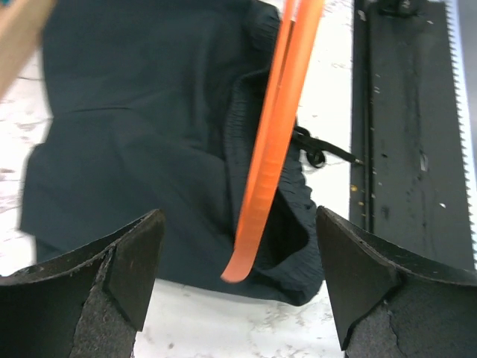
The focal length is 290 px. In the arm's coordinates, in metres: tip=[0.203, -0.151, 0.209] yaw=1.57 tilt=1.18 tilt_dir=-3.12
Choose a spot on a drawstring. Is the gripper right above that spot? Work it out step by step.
Drawstring: pixel (314, 145)
Going straight down, the gripper lands at: (251, 246)
Offset right in the image ~ 0.077 m
Offset up in the image ~ 0.116 m
Image right, in the arm's axes = (cos(yaw), sin(yaw)) = (cos(1.57), sin(1.57)) = (0.001, 1.000)
Image up, in the arm's axes = (-sin(yaw), cos(yaw)) = (-1.000, 0.001)
Move = offset right * image right + offset up * image up = 0.077 * (0.001, 1.000) + 0.116 * (-1.000, 0.001) = (-0.116, 0.077) m
Target = tip + move = (0.203, -0.151) + (-0.116, 0.077) = (0.087, -0.074) m
Distance to move = sqrt((-0.116)**2 + 0.077**2) = 0.139 m
Lined up (within 0.02 m)? 0.139 >= 0.02, so no
